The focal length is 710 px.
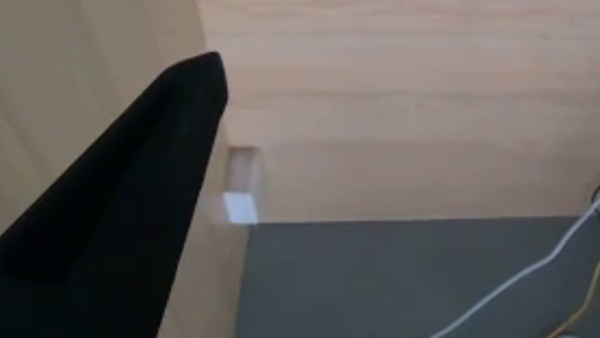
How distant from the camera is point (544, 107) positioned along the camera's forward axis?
3.192 ft

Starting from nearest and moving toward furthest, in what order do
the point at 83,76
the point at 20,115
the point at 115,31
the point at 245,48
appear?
the point at 20,115, the point at 83,76, the point at 115,31, the point at 245,48

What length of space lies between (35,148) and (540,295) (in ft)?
2.799

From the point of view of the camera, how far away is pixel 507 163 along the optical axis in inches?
42.49

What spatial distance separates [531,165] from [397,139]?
22.5 cm

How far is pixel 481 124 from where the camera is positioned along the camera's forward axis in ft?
3.315

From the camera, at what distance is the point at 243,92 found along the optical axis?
98.5 centimetres

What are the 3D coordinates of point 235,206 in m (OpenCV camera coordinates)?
(-0.087, 0.052, 1.053)

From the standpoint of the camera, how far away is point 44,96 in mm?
495

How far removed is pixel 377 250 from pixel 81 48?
72.3 centimetres

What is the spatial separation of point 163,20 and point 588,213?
78.9cm

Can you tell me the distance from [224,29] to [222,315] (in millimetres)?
401

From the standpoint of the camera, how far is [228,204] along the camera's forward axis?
1047 mm

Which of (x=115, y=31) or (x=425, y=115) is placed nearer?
(x=115, y=31)

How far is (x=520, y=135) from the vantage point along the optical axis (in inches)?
40.41

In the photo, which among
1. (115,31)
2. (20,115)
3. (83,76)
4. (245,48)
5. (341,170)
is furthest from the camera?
(341,170)

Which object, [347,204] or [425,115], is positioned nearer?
[425,115]

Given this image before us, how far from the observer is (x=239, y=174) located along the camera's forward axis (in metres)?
1.052

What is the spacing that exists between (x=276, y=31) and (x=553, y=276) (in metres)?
0.602

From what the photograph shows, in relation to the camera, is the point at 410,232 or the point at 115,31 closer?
the point at 115,31

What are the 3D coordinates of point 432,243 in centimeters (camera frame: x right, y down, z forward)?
(21.8, 12.4, 116.8)

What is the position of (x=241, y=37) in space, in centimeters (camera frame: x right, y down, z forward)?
(-7.0, -16.3, 90.2)

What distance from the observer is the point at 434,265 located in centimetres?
115.0
